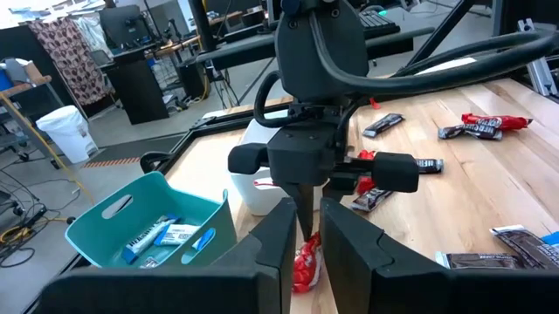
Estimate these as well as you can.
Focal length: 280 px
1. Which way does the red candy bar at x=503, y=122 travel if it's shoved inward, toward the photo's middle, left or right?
left
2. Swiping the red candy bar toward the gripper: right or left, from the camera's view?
left
